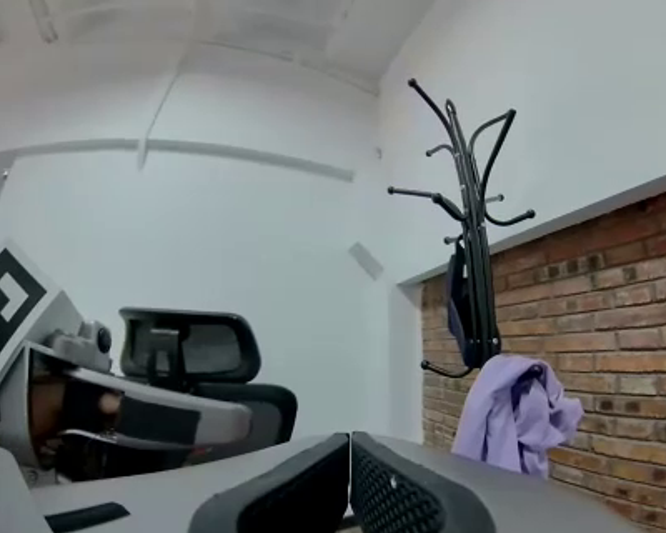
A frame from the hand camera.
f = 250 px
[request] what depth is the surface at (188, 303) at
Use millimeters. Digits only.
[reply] 1075
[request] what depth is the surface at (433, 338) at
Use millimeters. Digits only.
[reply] 1144
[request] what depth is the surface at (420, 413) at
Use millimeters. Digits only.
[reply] 1112
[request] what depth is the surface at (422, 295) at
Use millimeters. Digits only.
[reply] 1296
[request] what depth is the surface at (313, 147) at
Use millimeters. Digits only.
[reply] 1512
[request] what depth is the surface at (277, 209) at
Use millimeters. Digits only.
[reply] 1363
